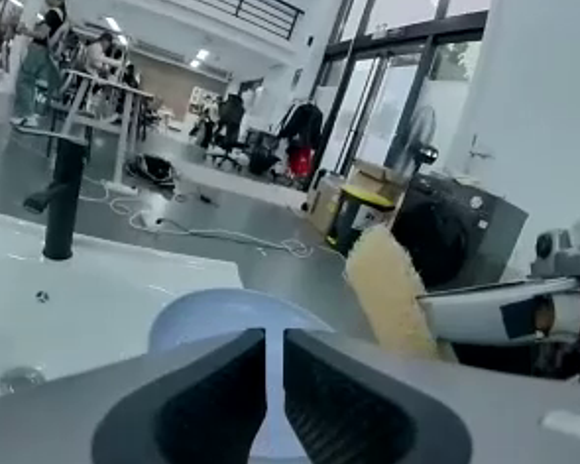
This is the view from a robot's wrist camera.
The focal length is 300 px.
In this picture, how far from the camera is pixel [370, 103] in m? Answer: 3.69
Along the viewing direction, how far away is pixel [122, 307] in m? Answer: 0.36
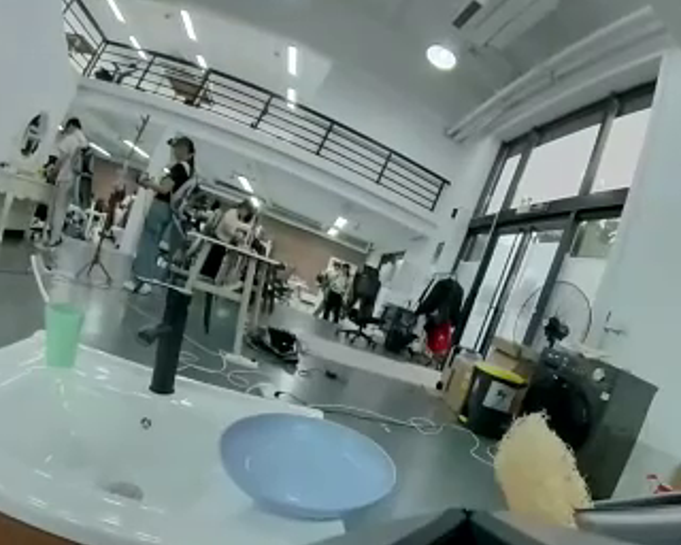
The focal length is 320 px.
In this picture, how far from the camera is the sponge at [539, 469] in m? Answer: 0.11
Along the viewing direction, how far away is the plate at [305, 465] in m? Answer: 0.44
